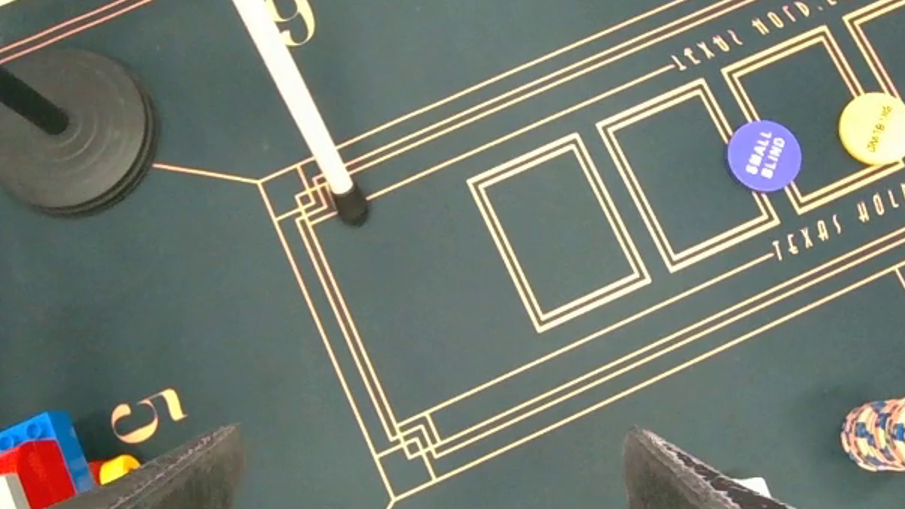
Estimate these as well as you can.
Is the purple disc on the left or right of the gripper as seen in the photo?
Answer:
The answer is right.
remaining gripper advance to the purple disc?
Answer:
It's 0.278 m.
